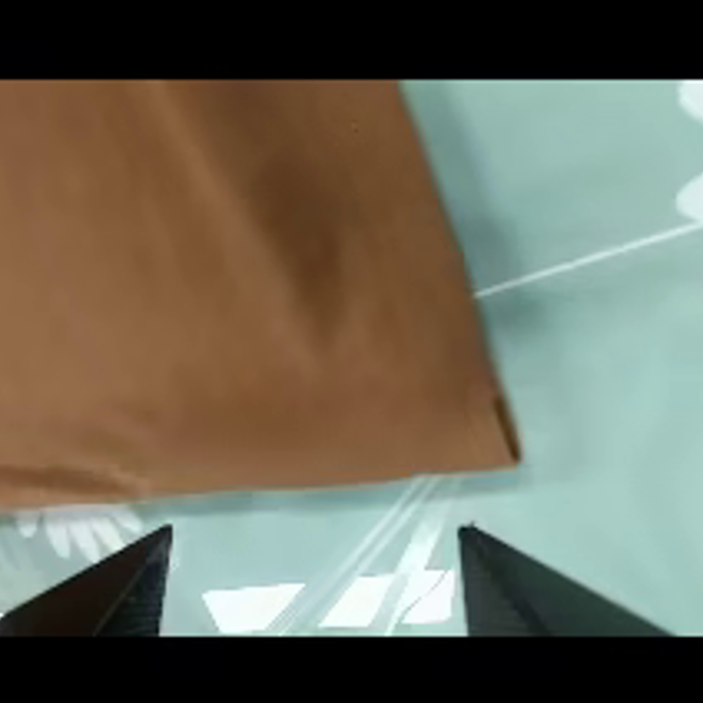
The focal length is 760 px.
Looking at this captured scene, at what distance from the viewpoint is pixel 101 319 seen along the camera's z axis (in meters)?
0.27

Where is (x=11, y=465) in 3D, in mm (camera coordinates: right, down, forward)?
(-151, 51, 327)

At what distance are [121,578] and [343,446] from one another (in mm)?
106

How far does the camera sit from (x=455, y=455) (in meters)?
0.23

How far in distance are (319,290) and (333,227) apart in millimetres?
20

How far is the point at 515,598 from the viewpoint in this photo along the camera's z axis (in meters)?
0.16

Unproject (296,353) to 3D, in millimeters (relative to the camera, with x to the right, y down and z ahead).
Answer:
(-17, 1, 239)

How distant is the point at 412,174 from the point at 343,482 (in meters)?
0.11

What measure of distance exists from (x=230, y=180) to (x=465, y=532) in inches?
4.73

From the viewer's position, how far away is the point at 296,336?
9.30 inches

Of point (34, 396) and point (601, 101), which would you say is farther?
point (34, 396)

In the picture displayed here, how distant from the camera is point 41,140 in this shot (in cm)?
25.4

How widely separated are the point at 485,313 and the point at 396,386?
0.04m

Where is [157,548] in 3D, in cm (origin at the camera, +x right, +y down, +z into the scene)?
(-4.6, 4.6, 17.4)

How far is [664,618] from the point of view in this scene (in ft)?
0.72

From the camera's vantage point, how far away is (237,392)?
258 mm

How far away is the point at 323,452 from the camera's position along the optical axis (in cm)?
25.2

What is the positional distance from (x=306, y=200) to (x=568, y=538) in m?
0.12

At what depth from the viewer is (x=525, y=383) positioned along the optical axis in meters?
0.21

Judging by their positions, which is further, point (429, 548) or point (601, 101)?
point (429, 548)
